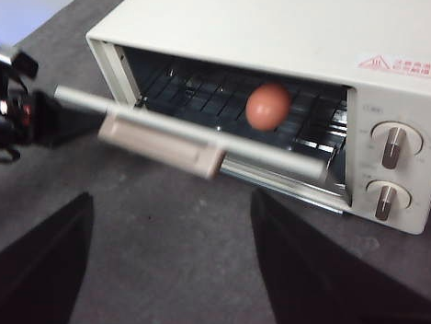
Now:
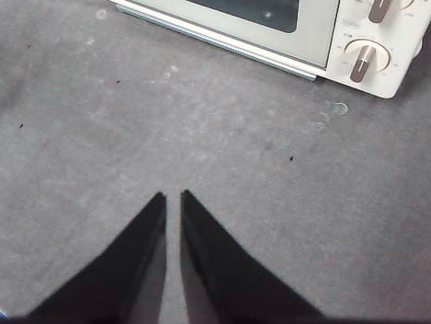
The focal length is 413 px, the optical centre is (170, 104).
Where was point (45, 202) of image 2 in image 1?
out of view
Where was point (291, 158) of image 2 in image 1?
hidden
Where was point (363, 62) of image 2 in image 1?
[385, 202]
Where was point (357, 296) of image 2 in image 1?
out of view
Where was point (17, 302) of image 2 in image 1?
out of view
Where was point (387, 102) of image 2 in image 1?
[417, 237]
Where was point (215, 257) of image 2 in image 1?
on the gripper
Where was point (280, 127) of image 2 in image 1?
hidden
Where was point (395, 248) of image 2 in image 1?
out of view
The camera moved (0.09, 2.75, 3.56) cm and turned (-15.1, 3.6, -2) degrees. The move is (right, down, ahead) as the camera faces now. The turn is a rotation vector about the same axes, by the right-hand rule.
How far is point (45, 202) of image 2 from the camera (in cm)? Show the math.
In image 1: out of view, so can't triangulate
Estimated depth ≈ 42.3 cm
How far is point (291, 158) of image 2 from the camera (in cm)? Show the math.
In image 1: hidden, so can't triangulate
Estimated depth ≈ 40.7 cm
